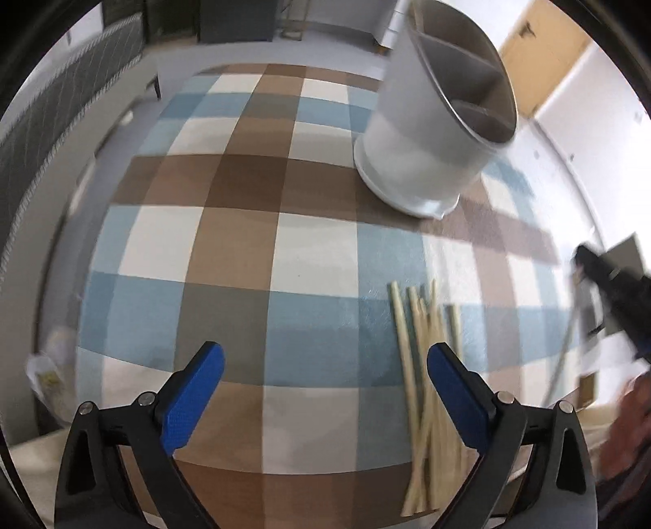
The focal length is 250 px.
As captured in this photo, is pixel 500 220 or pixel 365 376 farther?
pixel 500 220

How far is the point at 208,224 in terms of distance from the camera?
0.176 metres

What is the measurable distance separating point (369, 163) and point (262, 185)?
0.092 metres

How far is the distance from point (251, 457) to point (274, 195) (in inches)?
7.77

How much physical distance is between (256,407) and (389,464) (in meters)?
0.105

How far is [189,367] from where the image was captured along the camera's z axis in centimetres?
8.7

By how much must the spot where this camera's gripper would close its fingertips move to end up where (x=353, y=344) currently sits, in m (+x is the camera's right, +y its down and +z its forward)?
(0.020, 0.011, 0.038)

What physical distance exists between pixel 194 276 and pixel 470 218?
0.893 ft

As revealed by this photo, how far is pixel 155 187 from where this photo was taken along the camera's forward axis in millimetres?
177

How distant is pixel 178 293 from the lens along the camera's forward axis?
0.154 meters

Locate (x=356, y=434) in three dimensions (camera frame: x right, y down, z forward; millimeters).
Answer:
(21, 107, 146)

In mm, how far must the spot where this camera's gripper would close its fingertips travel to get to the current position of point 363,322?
52

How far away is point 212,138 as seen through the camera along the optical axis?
20.7 cm

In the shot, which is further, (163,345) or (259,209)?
(259,209)

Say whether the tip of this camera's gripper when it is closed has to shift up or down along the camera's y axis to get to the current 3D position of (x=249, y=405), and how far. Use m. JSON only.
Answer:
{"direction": "down", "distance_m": 0.047}

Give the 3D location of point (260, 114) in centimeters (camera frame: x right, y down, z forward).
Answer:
(-7.2, -18.1, 23.0)

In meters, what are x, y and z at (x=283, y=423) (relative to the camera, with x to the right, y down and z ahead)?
(-0.026, 0.093, 0.141)

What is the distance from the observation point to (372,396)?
15.8cm

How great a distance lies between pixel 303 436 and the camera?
14.0 centimetres

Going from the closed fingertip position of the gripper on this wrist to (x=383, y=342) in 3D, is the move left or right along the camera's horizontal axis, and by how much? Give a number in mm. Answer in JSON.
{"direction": "right", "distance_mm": 42}

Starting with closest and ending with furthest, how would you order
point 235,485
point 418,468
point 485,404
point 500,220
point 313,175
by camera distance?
1. point 485,404
2. point 235,485
3. point 418,468
4. point 313,175
5. point 500,220

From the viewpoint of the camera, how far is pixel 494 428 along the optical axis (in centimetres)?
5.5

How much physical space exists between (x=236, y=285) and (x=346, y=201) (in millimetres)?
114

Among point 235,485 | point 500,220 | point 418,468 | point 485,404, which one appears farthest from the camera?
point 500,220

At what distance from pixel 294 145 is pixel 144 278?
0.592 ft

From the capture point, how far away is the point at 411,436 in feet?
0.497

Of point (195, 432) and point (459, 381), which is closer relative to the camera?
point (459, 381)
